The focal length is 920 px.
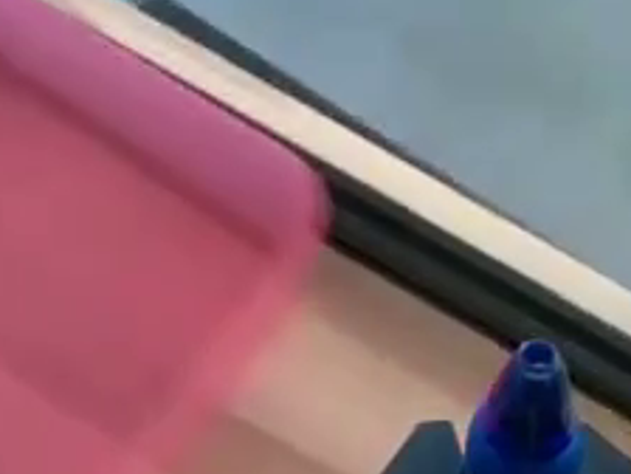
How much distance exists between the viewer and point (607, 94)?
1.075 meters

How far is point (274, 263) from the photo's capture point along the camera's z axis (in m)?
0.331

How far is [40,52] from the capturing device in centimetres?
35.2

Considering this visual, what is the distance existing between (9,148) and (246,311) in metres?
0.109

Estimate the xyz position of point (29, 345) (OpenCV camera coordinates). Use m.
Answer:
(-0.096, 0.038, 0.324)

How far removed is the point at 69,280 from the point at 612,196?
808 millimetres

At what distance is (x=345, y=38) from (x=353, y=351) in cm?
82.1

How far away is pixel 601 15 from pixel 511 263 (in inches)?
35.47

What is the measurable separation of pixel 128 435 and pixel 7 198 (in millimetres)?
100

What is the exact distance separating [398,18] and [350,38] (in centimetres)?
6.6

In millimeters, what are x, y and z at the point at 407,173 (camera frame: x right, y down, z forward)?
(35, -23, 343)

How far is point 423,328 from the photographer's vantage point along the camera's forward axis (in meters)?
0.324

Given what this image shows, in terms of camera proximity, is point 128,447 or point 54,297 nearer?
point 128,447

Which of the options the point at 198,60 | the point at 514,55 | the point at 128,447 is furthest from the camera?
the point at 514,55

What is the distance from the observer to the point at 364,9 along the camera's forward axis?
1.115 m

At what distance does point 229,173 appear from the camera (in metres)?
0.332

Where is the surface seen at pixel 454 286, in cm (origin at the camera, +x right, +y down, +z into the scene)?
(5.1, 1.8, 32.4)

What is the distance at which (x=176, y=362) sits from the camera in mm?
320

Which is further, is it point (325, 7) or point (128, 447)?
point (325, 7)

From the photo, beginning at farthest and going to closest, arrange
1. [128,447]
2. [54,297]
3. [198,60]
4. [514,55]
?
1. [514,55]
2. [198,60]
3. [54,297]
4. [128,447]

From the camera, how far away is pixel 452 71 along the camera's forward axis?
3.535ft

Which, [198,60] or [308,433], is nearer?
[308,433]

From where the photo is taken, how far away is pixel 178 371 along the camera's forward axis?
31.9 centimetres
